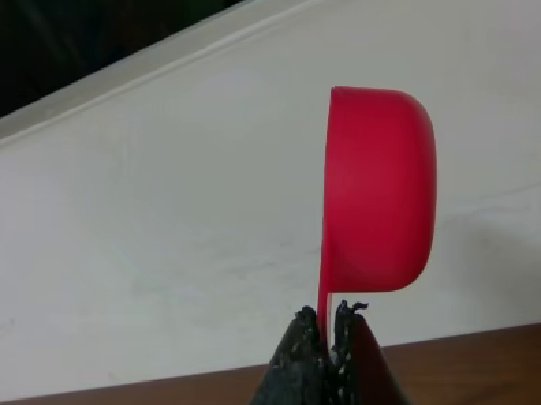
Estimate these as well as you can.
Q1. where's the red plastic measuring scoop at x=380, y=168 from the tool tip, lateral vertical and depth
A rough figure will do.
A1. right by 1 centimeter / up by 4 centimeters / forward by 2 centimeters

